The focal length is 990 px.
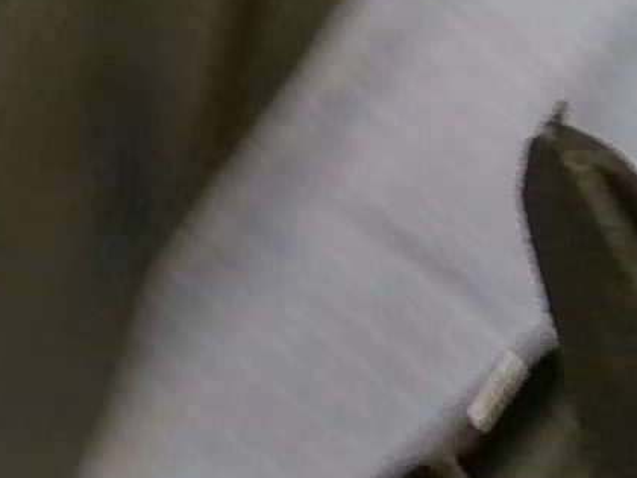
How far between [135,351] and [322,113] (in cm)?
5.3

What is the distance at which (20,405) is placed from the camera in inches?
6.57

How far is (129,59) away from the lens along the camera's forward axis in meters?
0.15

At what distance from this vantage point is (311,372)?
0.587 ft

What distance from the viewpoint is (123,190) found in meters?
0.16

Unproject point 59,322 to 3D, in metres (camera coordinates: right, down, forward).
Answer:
(-0.044, 0.014, 0.166)

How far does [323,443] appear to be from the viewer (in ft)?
0.60

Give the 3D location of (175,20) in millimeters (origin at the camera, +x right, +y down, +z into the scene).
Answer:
(-23, -35, 155)

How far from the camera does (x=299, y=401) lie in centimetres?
18.0

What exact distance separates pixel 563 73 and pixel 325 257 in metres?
0.05

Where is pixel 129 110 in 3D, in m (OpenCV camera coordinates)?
(-0.031, -0.021, 0.158)

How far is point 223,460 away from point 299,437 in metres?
0.01

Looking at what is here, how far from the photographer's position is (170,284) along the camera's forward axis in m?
0.17

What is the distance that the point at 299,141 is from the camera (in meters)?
0.17

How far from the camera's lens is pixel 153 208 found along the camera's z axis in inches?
6.54

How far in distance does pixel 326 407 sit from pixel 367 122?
5.2 cm

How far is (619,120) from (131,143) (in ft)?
0.27
